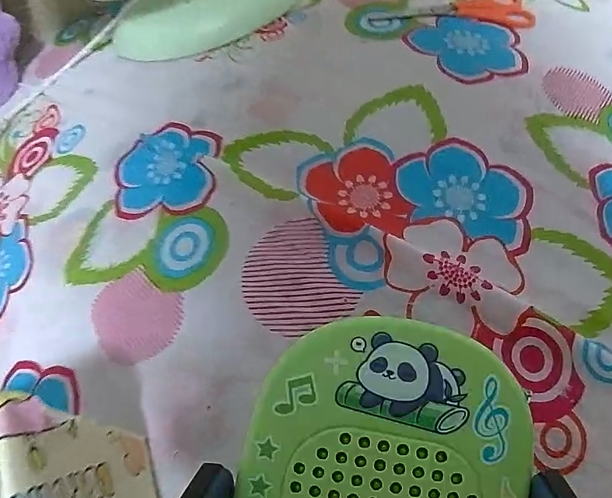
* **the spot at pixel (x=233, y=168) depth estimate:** 10.9 inches
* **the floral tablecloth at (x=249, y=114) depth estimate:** 11.8 inches
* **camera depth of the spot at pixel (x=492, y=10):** 12.9 inches
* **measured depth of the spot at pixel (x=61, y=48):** 16.3 inches
